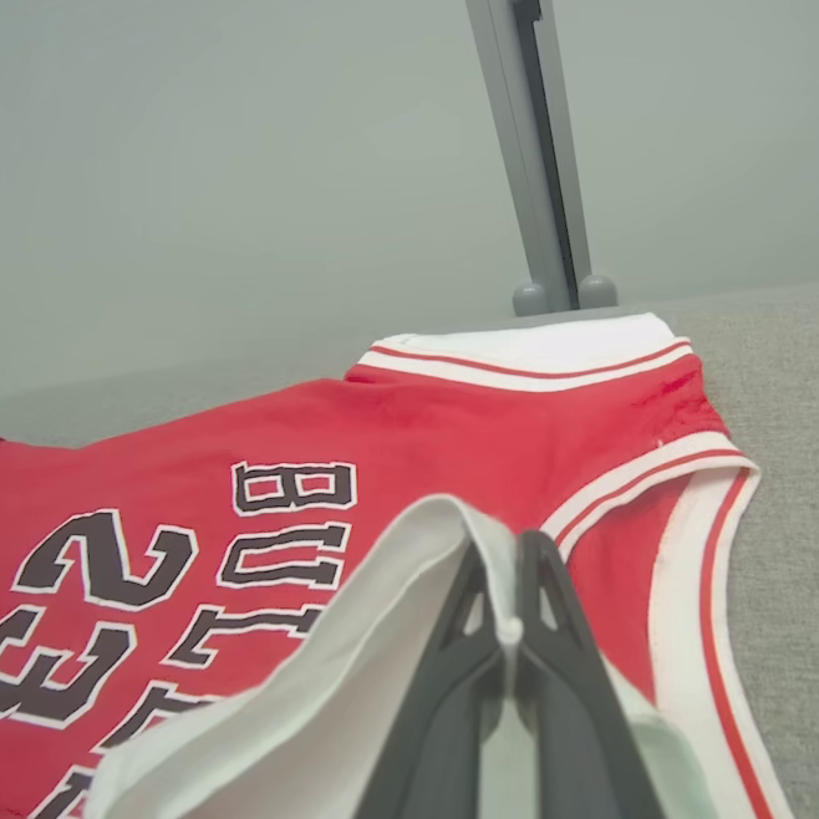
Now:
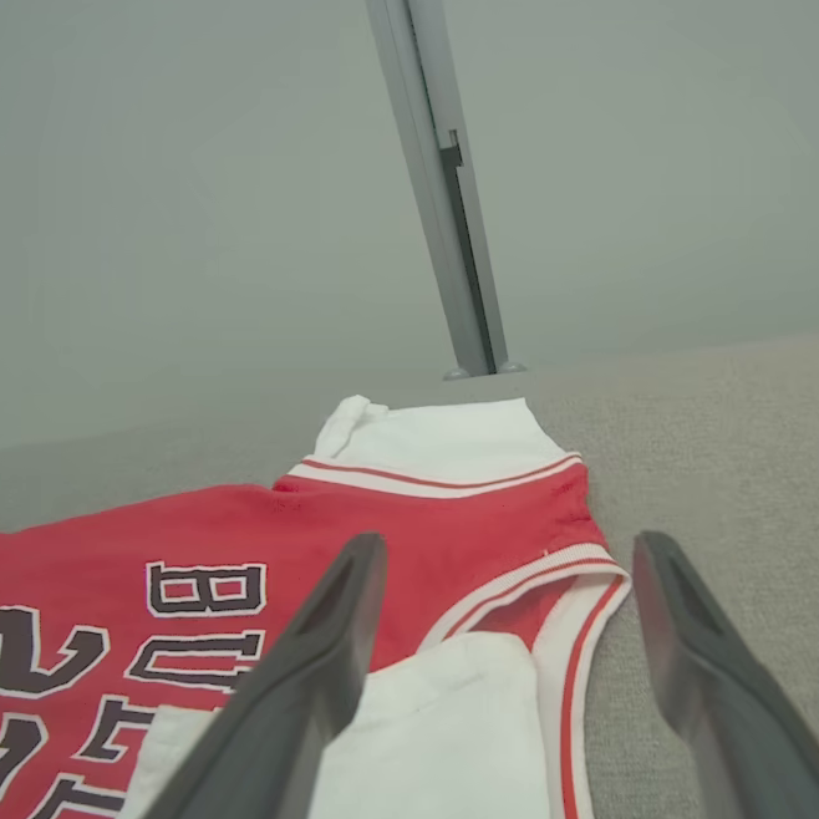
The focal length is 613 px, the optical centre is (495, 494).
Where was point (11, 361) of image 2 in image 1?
[52, 281]
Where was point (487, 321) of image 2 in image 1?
[567, 225]
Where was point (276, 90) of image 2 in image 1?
out of view
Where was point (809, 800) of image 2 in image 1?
on the gripper
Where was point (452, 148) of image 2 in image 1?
[529, 1]
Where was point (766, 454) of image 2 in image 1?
out of view
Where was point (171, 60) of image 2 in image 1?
out of view
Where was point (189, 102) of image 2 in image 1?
out of view
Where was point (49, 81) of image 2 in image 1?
out of view
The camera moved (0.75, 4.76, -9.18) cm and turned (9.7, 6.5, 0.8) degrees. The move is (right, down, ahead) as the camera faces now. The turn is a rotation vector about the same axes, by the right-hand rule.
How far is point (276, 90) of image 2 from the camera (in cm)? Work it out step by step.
In image 1: out of view, so can't triangulate
Estimated depth ≈ 63.5 cm
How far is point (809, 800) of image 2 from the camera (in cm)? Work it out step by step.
In image 1: it moves with the camera, so can't triangulate
Estimated depth ≈ 6.2 cm
